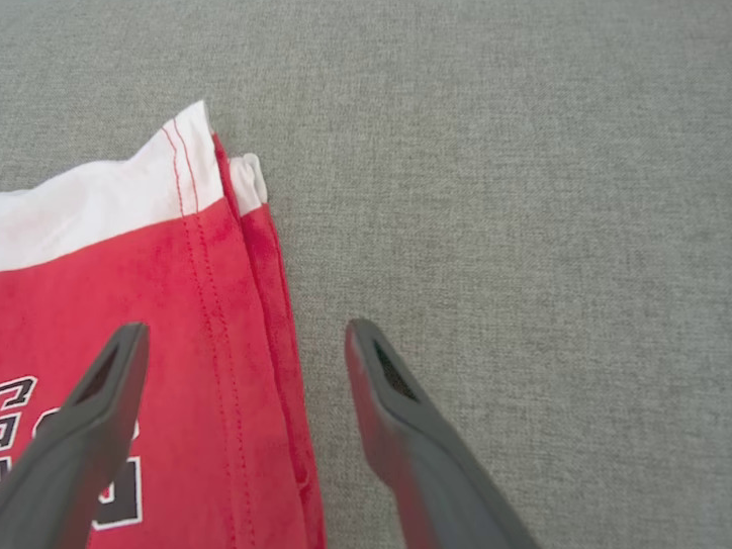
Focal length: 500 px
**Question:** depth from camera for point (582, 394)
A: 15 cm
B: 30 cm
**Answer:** A: 15 cm

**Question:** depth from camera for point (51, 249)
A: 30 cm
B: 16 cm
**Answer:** B: 16 cm

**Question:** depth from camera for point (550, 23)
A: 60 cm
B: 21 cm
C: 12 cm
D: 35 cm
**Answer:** B: 21 cm

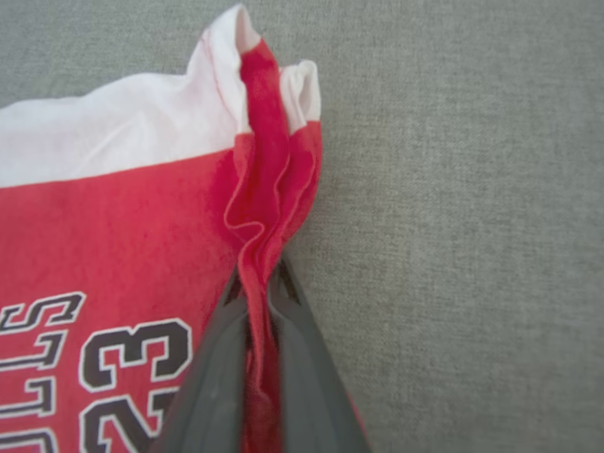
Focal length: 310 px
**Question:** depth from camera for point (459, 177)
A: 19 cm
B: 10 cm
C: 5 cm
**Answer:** B: 10 cm

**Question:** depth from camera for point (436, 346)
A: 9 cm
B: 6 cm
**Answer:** A: 9 cm

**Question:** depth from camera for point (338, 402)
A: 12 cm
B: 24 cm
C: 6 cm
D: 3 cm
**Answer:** C: 6 cm

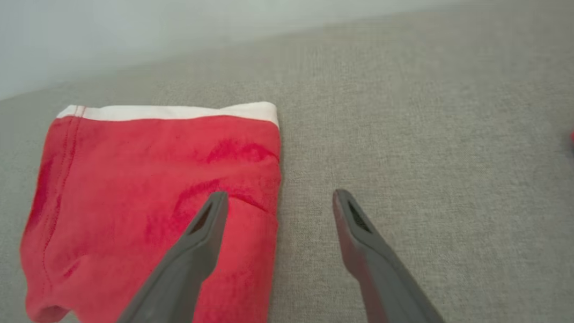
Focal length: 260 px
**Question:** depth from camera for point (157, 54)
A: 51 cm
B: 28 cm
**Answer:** A: 51 cm

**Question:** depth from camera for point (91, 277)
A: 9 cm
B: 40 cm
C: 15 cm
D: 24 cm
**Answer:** C: 15 cm

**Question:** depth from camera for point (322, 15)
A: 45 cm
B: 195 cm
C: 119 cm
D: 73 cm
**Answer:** A: 45 cm

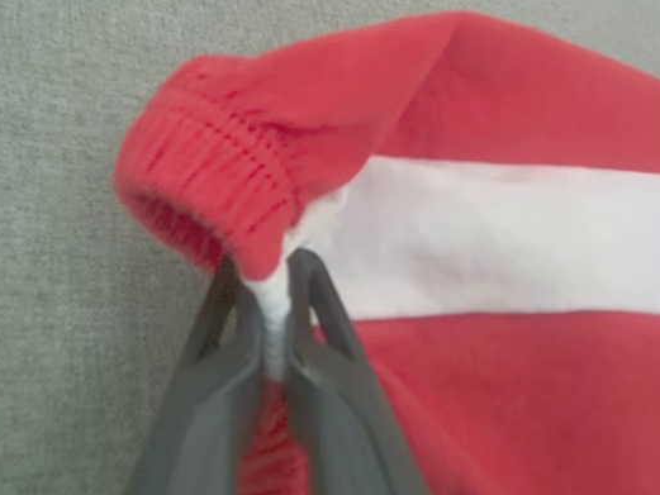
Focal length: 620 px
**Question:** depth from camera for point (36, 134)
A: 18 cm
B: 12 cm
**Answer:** B: 12 cm

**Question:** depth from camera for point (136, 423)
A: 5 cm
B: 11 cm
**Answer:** B: 11 cm

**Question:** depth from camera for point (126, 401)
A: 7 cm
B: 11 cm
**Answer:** B: 11 cm

